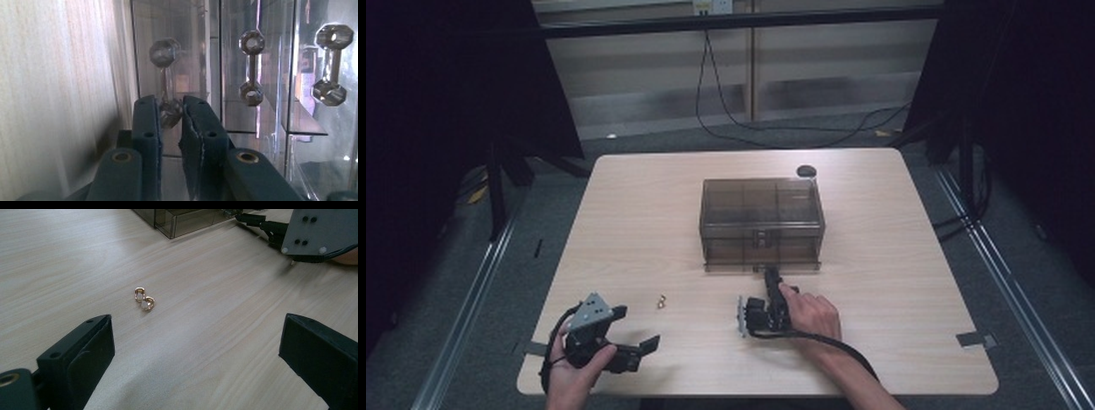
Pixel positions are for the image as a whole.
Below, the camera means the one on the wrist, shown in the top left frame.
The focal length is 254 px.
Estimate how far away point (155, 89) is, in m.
0.104
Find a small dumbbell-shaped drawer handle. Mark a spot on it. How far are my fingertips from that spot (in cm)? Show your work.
Where the fingertips would meet: at (166, 121), depth: about 11.2 cm
Small dumbbell-shaped drawer handle: at (164, 54), depth: about 9.3 cm
Forward = object depth - fingertip depth = 9.3 - 11.2 = -1.9 cm
Right of the fingertips: about -0.2 cm
Down from the fingertips: about -2.6 cm
Total distance = sqrt(forward^2 + right^2 + down^2) = sqrt((-1.9)^2 + (-0.2)^2 + (-2.6)^2) = 3.2 cm
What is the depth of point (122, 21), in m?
0.094
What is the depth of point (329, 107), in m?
0.120
